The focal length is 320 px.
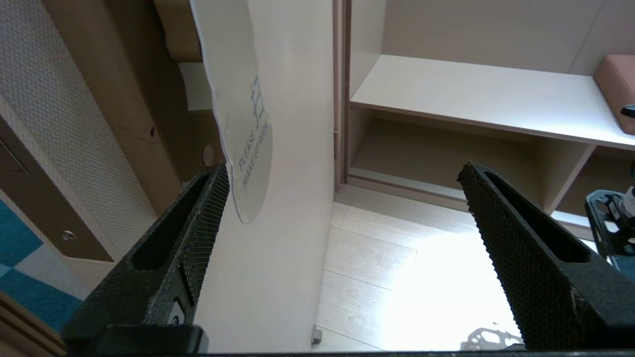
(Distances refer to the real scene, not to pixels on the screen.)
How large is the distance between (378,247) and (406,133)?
0.645 meters

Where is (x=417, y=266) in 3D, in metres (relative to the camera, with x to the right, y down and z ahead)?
(0.346, 0.290, 1.109)

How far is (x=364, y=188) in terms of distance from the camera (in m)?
1.355

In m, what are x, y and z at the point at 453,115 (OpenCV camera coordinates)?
(0.452, -0.218, 1.065)

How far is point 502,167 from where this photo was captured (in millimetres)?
1372

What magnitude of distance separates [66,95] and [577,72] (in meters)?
1.643

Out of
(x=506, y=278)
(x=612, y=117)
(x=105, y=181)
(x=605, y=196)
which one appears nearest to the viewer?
(x=506, y=278)

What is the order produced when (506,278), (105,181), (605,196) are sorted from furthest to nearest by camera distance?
(605,196), (105,181), (506,278)

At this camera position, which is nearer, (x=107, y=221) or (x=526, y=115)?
(x=107, y=221)

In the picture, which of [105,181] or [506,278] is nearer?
[506,278]

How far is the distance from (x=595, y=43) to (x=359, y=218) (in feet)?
3.550

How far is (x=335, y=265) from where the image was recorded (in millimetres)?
1116

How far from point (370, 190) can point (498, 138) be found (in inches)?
27.13

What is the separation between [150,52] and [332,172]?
1.088 metres

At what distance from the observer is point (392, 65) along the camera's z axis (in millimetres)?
1381

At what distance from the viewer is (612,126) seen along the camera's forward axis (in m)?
1.001

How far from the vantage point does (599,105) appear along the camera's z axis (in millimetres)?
1093

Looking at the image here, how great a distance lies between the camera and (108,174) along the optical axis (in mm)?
146

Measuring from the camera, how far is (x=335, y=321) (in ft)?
3.196

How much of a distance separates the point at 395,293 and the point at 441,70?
2.978 ft

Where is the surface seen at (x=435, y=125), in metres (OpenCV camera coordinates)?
(0.585, -0.276, 1.588)

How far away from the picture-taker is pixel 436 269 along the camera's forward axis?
109.7 cm

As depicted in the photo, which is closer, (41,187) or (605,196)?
(41,187)
